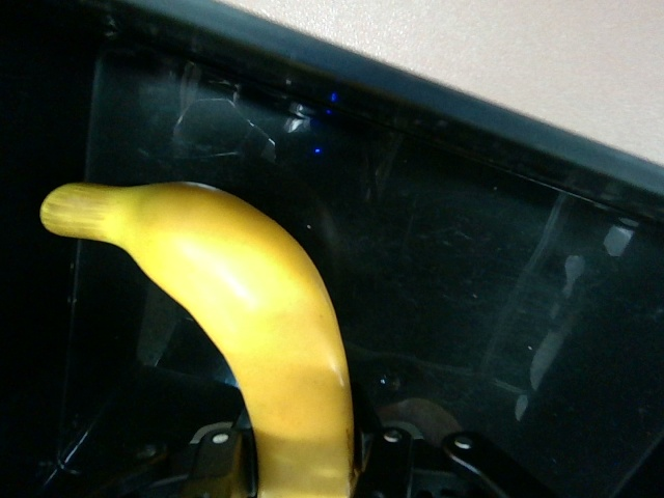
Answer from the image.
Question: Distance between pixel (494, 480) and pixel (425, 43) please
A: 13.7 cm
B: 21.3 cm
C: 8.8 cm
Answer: A: 13.7 cm

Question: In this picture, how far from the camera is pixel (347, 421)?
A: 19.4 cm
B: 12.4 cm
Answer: B: 12.4 cm

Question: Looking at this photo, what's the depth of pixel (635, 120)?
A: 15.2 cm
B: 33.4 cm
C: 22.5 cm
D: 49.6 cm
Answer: A: 15.2 cm

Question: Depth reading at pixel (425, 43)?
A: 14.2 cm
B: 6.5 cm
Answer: A: 14.2 cm

